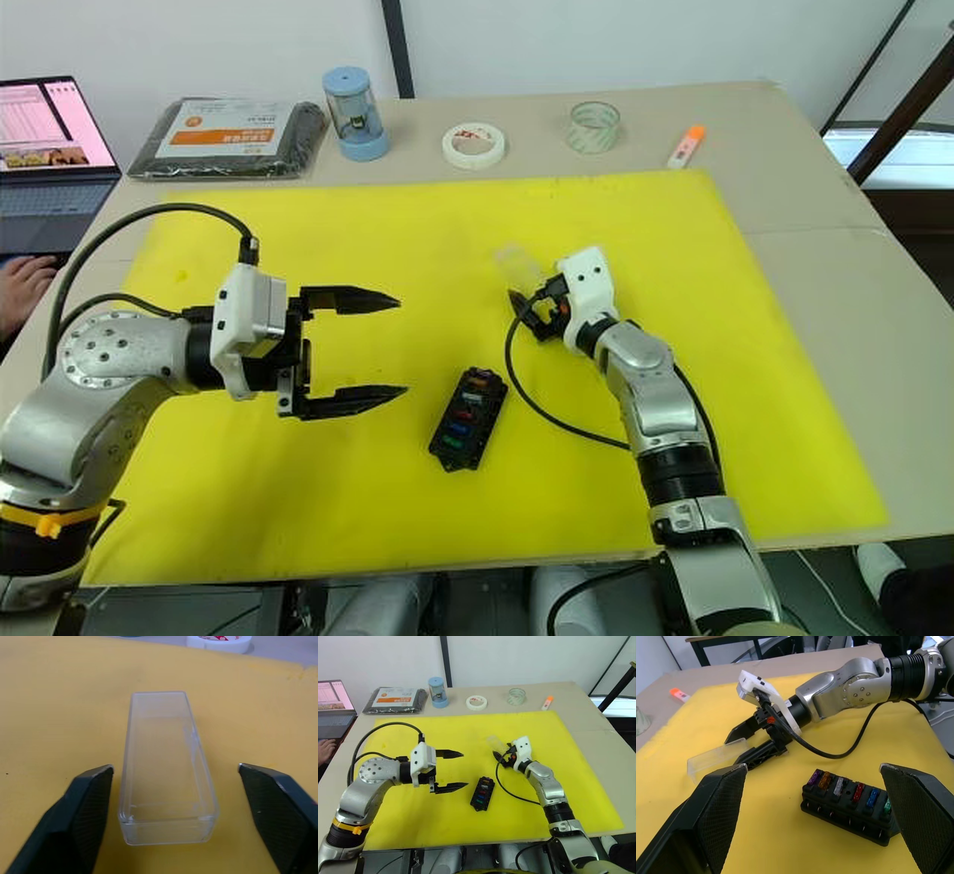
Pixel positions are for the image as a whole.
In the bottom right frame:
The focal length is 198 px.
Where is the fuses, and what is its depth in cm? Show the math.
Location: (847, 787)
Opposite edges: (842, 828), (862, 783)
Span in pixels = sqrt((862 - 842)^2 + (828 - 783)^2) = 49 px
Real span ≈ 4.7 cm
Depth = focal length * real span / span in pixels = 198 * 4.7 / 49 = 19.0 cm
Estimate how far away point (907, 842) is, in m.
0.08
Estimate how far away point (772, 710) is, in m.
0.23
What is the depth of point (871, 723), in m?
0.30
